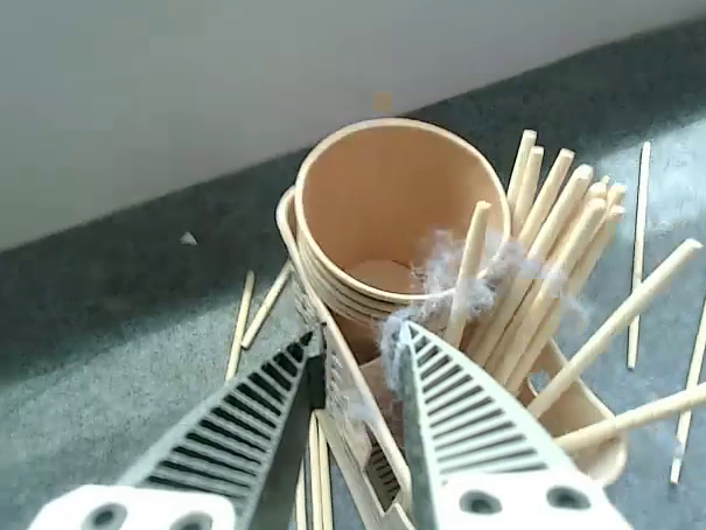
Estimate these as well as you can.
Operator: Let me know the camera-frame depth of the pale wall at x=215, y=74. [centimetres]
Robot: 34.3 centimetres
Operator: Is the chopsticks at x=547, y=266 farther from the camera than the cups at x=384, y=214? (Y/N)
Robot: N
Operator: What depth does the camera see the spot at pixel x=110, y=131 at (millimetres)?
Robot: 348 millimetres
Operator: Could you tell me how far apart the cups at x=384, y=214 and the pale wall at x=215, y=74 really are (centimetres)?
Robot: 18.6 centimetres
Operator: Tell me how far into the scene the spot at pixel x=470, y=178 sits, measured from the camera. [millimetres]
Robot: 197 millimetres
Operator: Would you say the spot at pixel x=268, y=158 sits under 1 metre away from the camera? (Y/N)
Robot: Y
